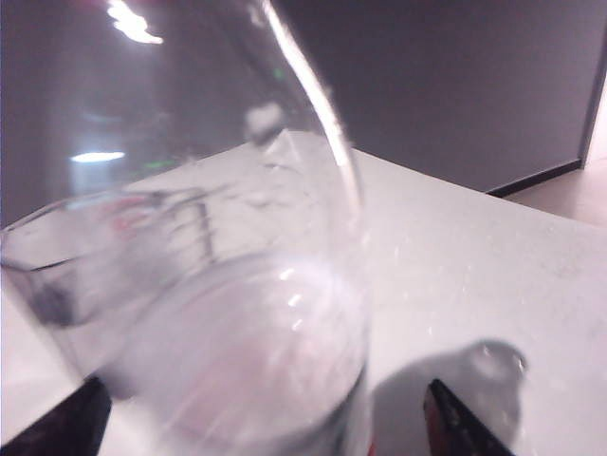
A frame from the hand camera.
<question>Roughly how far is the point at 360,89 from the point at 382,30 in the actual scene? I need it in centimeters. Round it.</question>
<answer>19</answer>
<question>Next, the distance between the point at 331,27 and the point at 457,86. I need it in centimeters. Round it.</question>
<answer>62</answer>
<question>Next, the distance between the point at 387,194 and the point at 487,268. I need it in centimeters. Round it.</question>
<answer>15</answer>
<question>Depth estimate for the point at 464,123, please. I need it in centimeters. Round it.</question>
<answer>178</answer>
